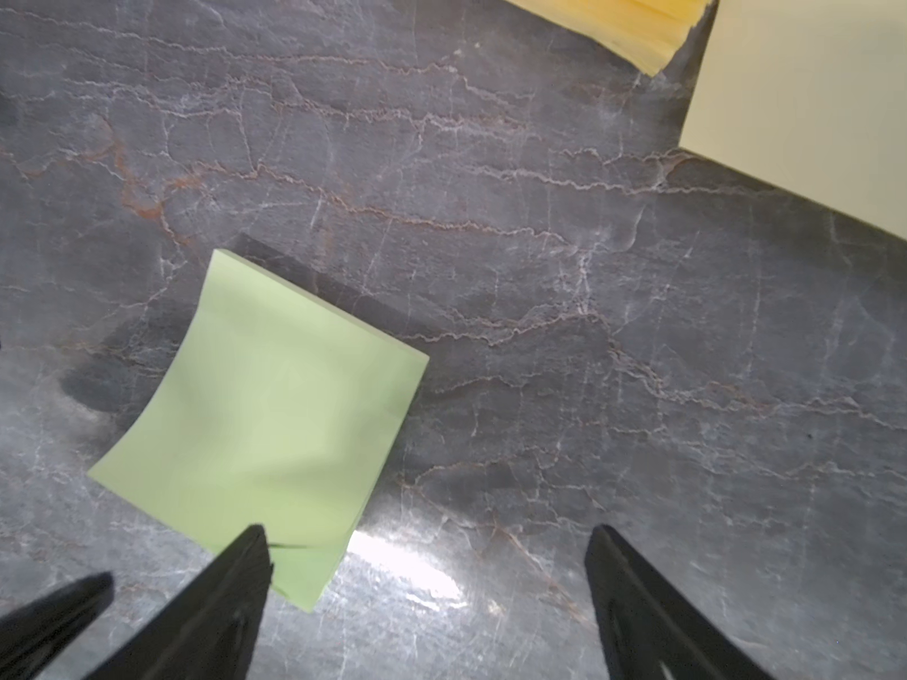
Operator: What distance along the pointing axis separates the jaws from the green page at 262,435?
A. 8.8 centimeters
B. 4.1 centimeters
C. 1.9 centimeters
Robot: B.
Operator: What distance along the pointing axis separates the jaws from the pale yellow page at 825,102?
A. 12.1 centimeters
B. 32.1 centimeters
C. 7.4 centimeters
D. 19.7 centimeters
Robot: C.
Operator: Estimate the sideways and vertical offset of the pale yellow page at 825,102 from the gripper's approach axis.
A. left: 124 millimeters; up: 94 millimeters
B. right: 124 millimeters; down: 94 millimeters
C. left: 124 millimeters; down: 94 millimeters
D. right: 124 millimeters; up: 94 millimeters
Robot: D.
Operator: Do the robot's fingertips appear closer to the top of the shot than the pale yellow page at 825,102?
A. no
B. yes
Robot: A.
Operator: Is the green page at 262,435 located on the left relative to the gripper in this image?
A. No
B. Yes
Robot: B.
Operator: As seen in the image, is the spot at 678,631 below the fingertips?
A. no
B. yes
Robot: B.
